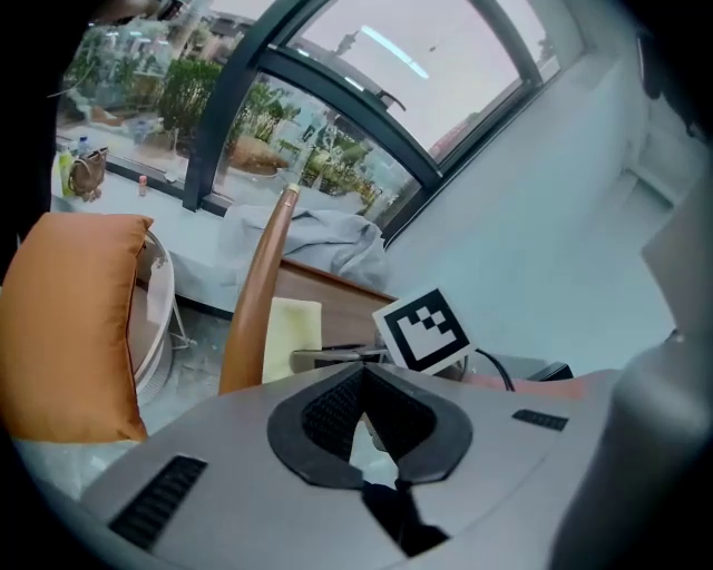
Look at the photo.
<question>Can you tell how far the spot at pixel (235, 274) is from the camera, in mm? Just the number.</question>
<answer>502</answer>
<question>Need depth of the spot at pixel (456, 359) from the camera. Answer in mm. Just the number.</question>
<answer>109</answer>
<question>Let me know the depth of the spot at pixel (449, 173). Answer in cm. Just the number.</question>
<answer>61.5</answer>
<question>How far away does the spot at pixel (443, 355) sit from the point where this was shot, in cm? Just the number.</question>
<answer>11.2</answer>
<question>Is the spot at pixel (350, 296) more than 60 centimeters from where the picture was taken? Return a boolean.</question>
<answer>False</answer>
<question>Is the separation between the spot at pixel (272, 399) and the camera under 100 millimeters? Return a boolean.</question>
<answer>True</answer>
